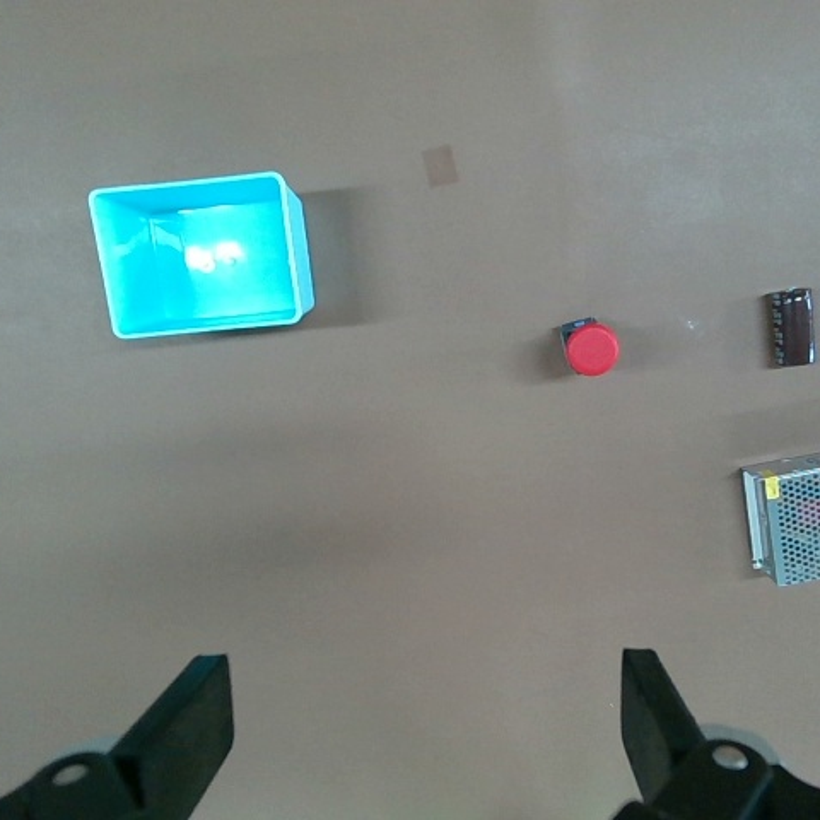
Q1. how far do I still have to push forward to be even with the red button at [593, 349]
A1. 329mm

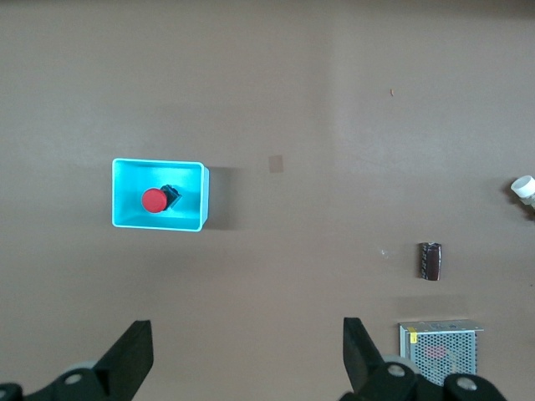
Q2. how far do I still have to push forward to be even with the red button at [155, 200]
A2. 335mm

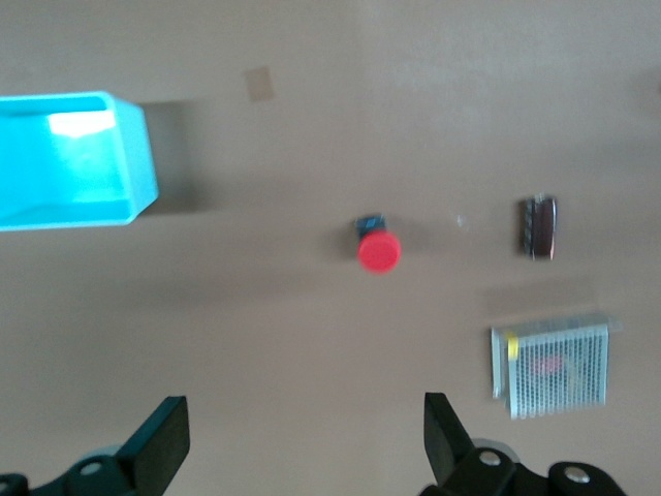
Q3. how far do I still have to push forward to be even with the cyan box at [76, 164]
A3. 250mm

